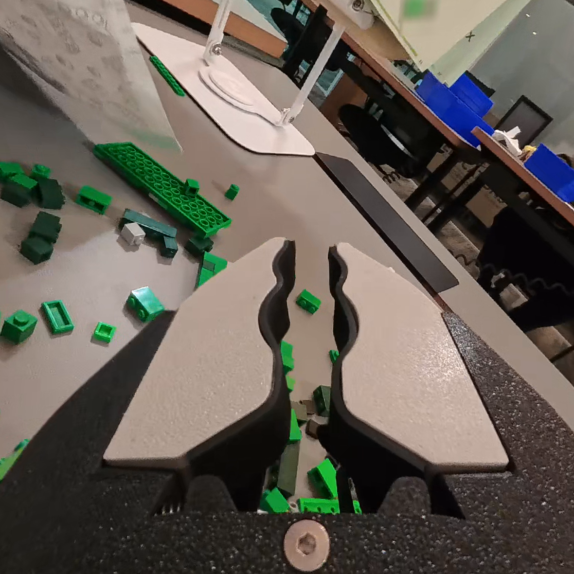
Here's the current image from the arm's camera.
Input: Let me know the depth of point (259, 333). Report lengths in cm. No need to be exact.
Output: Approximately 9cm.
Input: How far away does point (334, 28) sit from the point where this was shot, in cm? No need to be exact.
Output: Approximately 41cm.
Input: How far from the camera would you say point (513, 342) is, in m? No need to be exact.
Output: Approximately 0.49m.
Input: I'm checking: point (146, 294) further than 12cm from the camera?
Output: Yep.
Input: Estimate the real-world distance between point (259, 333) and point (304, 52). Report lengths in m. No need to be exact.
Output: Approximately 2.28m.
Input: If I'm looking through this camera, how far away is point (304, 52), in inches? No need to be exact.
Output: Approximately 79in.
